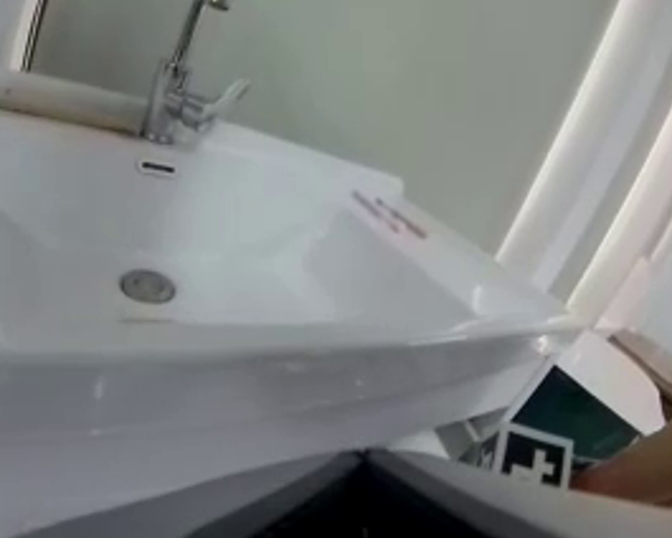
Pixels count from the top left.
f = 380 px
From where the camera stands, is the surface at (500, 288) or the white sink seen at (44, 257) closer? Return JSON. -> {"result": "white sink seen at (44, 257)"}
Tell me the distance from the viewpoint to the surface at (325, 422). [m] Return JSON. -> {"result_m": 0.274}
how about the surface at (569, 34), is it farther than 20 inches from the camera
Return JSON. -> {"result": true}
